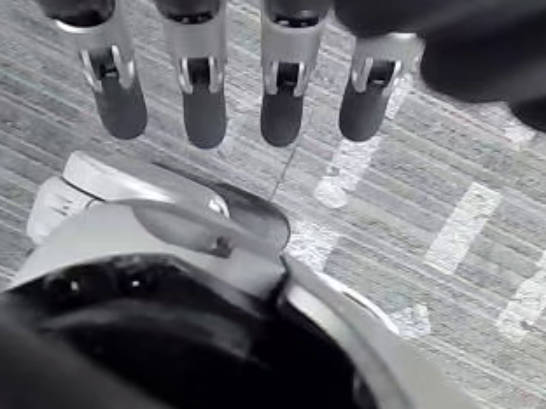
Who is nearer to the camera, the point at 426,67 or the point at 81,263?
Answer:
The point at 426,67
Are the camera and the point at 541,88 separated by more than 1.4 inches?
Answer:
Yes
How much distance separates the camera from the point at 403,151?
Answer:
23.1 inches
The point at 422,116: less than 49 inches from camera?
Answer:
Yes
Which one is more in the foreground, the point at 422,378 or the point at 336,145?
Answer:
The point at 422,378
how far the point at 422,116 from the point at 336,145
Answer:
3.9 inches
